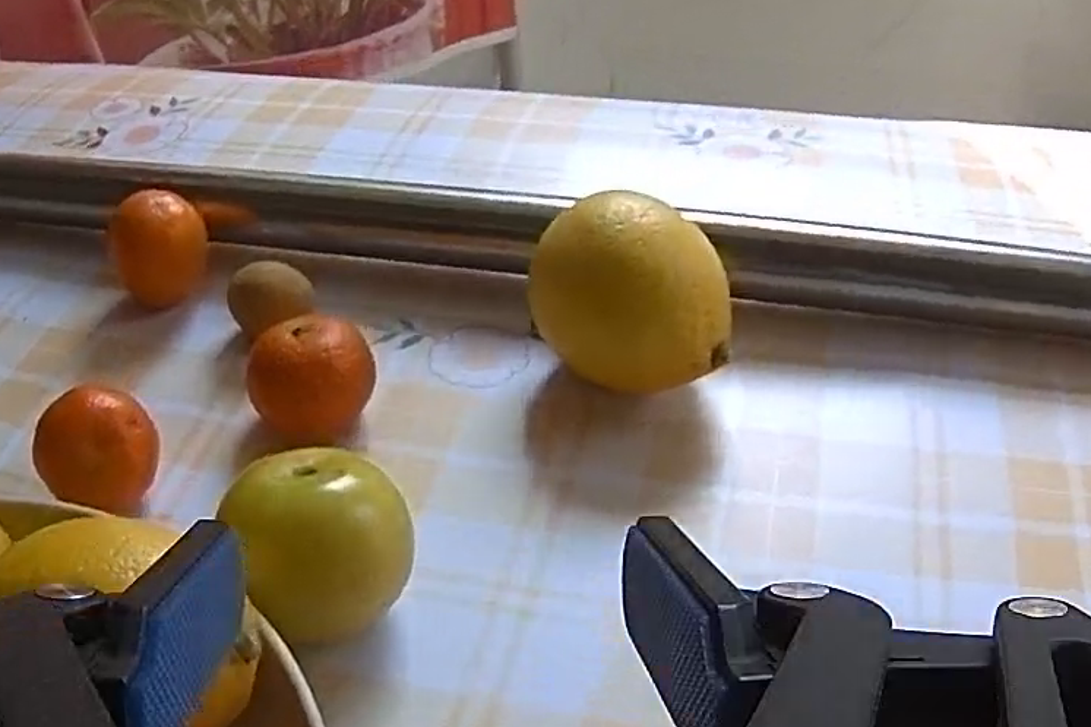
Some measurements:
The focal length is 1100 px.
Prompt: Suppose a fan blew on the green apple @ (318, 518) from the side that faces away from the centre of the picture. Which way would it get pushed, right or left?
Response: Right

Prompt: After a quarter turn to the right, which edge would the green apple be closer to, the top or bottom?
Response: Top

